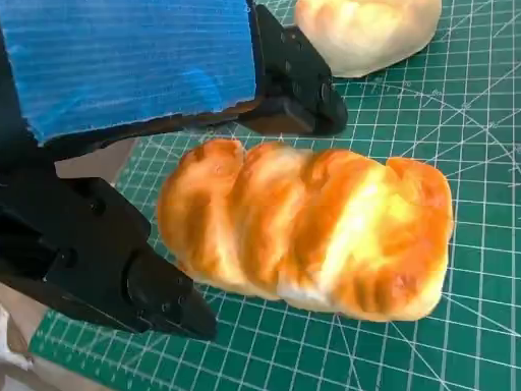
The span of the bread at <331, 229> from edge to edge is 54 mm.
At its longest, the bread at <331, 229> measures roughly 104 mm.
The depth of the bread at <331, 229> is 124 mm.
